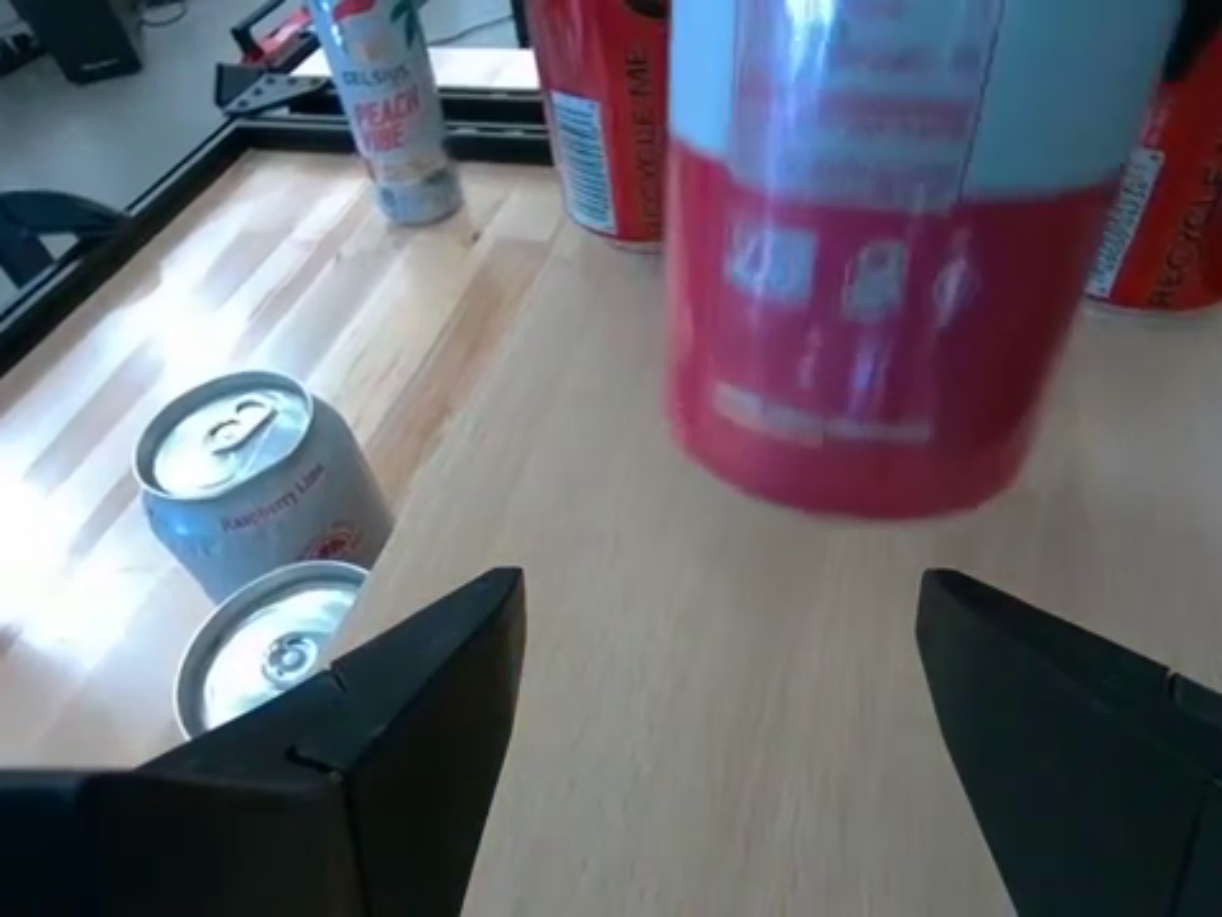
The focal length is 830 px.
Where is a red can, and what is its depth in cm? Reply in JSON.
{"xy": [902, 128], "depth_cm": 9.2}
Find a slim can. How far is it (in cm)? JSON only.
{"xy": [263, 645], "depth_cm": 19.9}
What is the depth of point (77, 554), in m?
0.379
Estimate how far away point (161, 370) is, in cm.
46.4
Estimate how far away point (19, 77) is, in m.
3.098
